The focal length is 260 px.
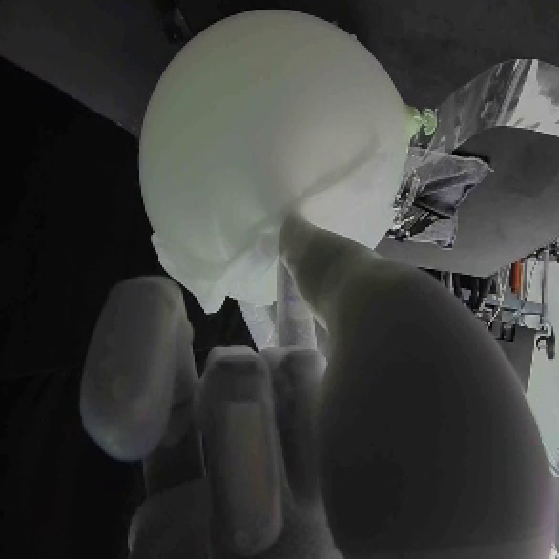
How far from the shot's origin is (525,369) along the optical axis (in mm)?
961

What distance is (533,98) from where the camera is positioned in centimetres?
11.2

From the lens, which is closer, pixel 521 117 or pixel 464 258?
pixel 521 117

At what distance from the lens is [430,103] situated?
17.1cm

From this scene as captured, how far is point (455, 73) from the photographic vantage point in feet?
0.451

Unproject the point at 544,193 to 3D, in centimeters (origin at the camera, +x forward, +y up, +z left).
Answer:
(19.1, 9.8, -30.1)

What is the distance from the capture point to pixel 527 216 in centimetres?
24.5

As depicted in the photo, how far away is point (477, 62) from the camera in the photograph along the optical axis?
120 mm

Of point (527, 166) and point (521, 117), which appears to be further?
point (527, 166)

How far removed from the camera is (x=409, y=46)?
5.39 inches

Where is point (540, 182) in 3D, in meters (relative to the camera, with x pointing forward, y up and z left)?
(0.181, 0.102, -0.279)

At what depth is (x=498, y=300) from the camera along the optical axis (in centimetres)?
105.1

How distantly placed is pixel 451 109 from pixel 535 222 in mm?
242

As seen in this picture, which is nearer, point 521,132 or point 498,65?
point 498,65

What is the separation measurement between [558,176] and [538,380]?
2.982 metres

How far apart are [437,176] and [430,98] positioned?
10.9 centimetres

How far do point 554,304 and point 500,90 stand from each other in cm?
307.7
